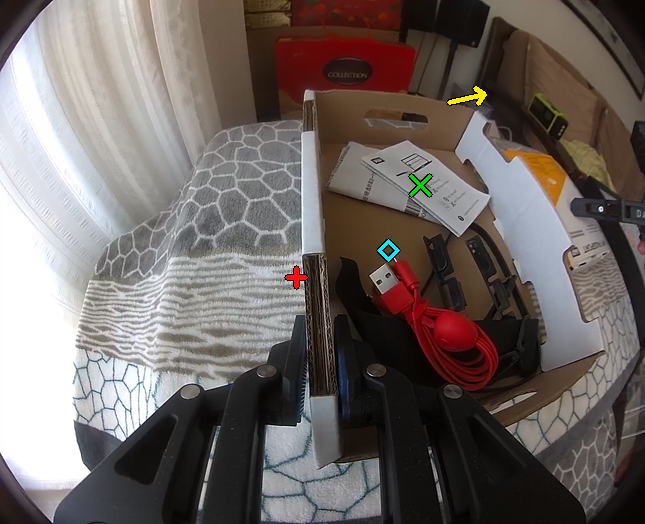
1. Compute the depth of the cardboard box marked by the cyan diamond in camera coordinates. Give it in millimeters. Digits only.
168
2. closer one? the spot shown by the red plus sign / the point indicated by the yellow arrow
spot shown by the red plus sign
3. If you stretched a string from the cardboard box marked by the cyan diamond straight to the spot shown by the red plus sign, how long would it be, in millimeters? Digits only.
65
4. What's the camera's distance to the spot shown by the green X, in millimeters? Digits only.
187
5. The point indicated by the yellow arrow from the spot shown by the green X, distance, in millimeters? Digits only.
1010
